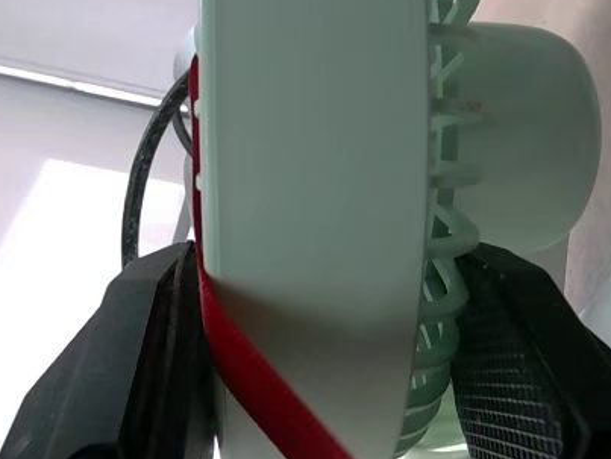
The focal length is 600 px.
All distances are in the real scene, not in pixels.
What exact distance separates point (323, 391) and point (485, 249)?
3.0cm

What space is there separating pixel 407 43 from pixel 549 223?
7.5cm

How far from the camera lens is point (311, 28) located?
2.45 inches

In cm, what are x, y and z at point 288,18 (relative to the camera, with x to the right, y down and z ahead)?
(-0.2, -2.2, 6.2)

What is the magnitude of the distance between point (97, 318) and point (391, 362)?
0.034m

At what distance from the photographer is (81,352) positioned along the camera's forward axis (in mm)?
60

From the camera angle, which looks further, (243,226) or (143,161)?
(143,161)

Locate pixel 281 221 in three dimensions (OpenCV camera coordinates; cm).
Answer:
(-0.3, -0.1, 6.3)

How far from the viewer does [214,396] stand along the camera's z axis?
72 mm

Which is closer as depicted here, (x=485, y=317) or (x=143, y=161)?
(x=485, y=317)

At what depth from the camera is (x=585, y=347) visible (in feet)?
0.210

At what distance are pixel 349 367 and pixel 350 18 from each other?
39mm

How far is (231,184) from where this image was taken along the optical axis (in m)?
0.062

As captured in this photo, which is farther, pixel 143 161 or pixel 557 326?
pixel 143 161

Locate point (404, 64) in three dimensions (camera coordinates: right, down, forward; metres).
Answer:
(0.010, -0.017, 0.063)

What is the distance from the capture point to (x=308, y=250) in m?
0.064

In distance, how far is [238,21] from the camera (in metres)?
0.062

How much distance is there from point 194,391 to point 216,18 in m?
0.039

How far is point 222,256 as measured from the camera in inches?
2.51

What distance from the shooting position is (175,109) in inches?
7.99
